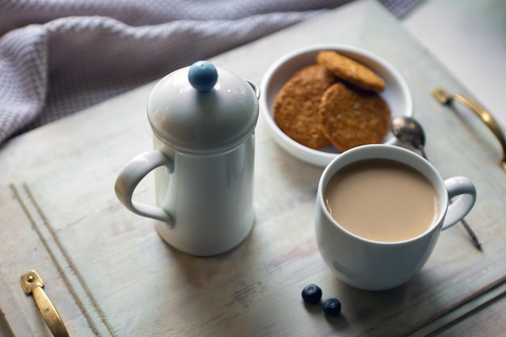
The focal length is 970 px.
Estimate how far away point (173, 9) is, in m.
0.975
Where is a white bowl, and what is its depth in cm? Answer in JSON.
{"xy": [309, 57], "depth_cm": 86.3}
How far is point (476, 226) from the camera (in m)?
0.764
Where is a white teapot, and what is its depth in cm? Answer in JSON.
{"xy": [199, 160], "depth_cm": 65.3}
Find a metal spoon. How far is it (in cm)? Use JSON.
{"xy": [418, 142], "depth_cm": 80.4}
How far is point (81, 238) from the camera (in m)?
0.747
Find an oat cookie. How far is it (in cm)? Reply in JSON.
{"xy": [303, 106], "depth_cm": 81.5}
